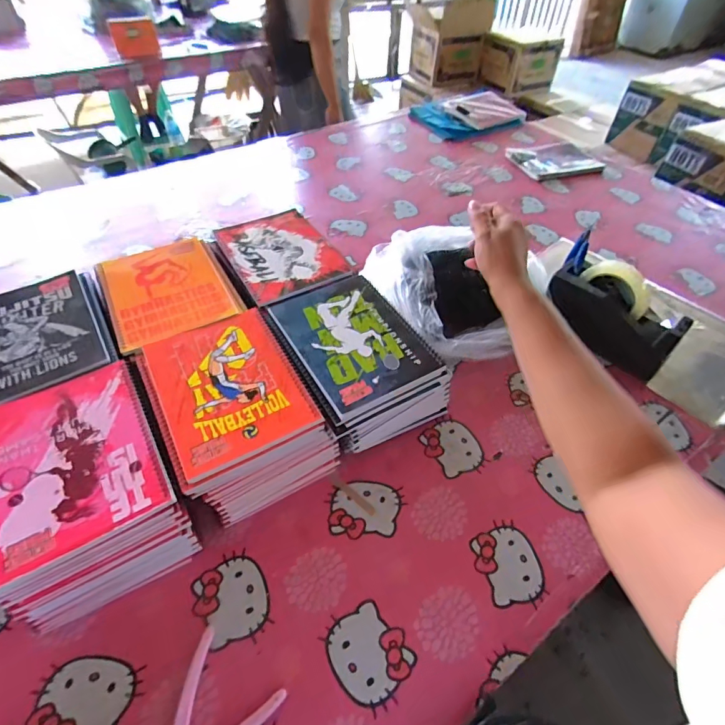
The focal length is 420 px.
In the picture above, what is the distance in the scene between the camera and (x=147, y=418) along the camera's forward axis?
452 mm

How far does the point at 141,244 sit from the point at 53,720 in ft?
2.47

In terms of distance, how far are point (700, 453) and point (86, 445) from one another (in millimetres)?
767

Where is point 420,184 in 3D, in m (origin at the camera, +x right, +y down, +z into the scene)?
(0.141, -0.435, 1.031)

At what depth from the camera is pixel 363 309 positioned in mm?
569

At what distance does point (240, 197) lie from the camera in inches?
37.88

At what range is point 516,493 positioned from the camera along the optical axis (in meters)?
0.53

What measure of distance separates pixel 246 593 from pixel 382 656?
153mm

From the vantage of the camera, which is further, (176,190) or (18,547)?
(176,190)

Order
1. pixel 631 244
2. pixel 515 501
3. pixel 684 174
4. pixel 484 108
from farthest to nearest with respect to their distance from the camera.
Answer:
1. pixel 684 174
2. pixel 484 108
3. pixel 631 244
4. pixel 515 501

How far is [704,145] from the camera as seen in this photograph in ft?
5.00

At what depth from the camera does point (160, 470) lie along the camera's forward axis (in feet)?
1.36

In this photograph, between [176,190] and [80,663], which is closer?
[80,663]

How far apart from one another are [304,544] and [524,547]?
256 mm

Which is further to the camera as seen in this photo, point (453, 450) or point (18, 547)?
point (453, 450)

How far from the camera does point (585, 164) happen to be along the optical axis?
1101mm

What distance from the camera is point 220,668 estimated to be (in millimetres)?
409

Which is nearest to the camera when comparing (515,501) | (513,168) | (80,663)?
(80,663)

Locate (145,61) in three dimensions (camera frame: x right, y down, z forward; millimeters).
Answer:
(-894, -1241, 1736)

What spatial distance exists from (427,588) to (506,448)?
20.9 cm

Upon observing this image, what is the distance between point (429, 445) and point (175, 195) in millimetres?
818

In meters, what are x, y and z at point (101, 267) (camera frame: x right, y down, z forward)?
(-0.377, -0.136, 0.608)

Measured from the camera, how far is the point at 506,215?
46.2 cm
